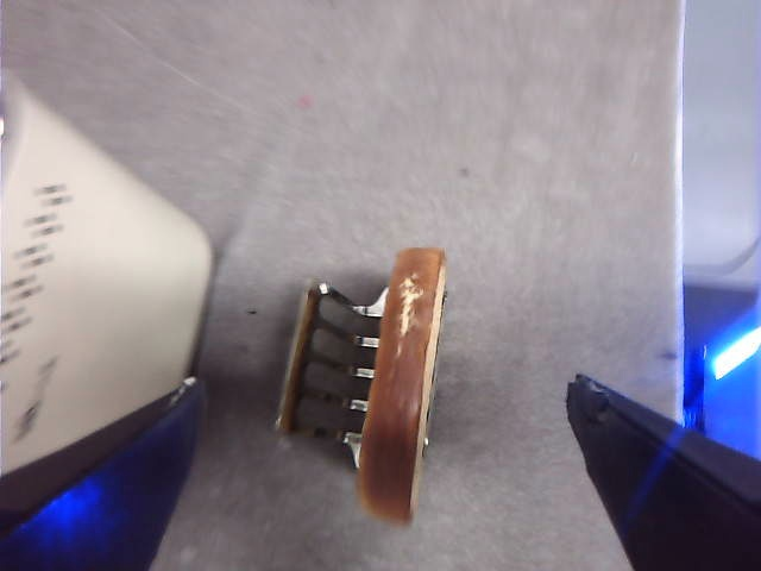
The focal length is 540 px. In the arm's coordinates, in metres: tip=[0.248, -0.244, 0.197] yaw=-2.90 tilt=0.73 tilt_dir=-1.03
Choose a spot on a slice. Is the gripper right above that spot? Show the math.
Slice: at (403, 382)
Spot straight below the gripper: (478, 437)
Gap right in the picture ~ -0.009 m
Gap up in the picture ~ 0.012 m
Picture right, in the arm's axes = (cos(yaw), sin(yaw)) = (cos(-2.90), sin(-2.90)) = (-0.971, -0.239)
Picture up, in the arm's axes = (-sin(yaw), cos(yaw)) = (0.239, -0.971)
Move = gap right * picture right + gap up * picture up = -0.009 * (-0.971, -0.239) + 0.012 * (0.239, -0.971) = (0.012, -0.010) m
Target = tip + move = (0.248, -0.244) + (0.012, -0.010) = (0.260, -0.254) m
Length of the move = sqrt(0.012**2 + (-0.010)**2) = 0.016 m
Lined up (within 0.02 m)? 0.016 < 0.02, so yes
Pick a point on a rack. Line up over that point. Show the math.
Rack: at (322, 369)
Spot straight below the gripper: (478, 437)
Gap right in the picture ~ -0.092 m
Gap up in the picture ~ 0.043 m
Picture right, in the arm's axes = (cos(yaw), sin(yaw)) = (cos(-2.90), sin(-2.90)) = (-0.971, -0.239)
Picture up, in the arm's axes = (-sin(yaw), cos(yaw)) = (0.239, -0.971)
Move = gap right * picture right + gap up * picture up = -0.092 * (-0.971, -0.239) + 0.043 * (0.239, -0.971) = (0.100, -0.020) m
Target = tip + move = (0.248, -0.244) + (0.100, -0.020) = (0.348, -0.264) m
Length of the move = sqrt(0.100**2 + (-0.020)**2) = 0.102 m
Already lined up (within 0.02 m)? 0.102 >= 0.02, so no
